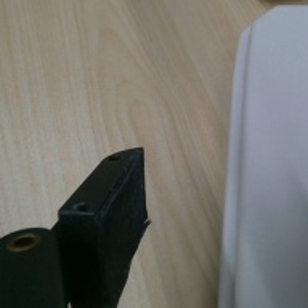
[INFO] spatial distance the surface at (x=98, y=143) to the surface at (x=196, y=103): 5.1 centimeters
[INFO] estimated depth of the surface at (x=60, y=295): 5.6 centimeters
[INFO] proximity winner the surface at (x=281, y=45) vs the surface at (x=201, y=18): The surface at (x=281, y=45)
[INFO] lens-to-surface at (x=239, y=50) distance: 16.1 centimeters
